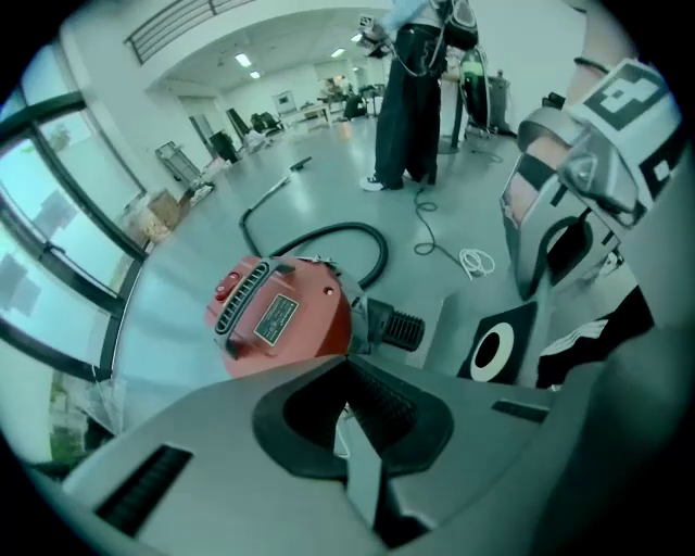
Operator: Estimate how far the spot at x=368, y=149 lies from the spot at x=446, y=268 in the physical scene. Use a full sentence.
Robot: Between the spot at x=446, y=268 and the spot at x=368, y=149, the distance is 158.4 centimeters.
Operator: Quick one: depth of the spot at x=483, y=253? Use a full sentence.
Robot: The camera sees the spot at x=483, y=253 at a depth of 63.5 centimeters.
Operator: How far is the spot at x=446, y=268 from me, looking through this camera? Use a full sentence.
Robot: Judging by eye, the spot at x=446, y=268 is 64.2 centimeters from the camera.
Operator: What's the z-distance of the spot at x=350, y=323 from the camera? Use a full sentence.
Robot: Seen from the camera, the spot at x=350, y=323 lies at a depth of 20.9 centimeters.
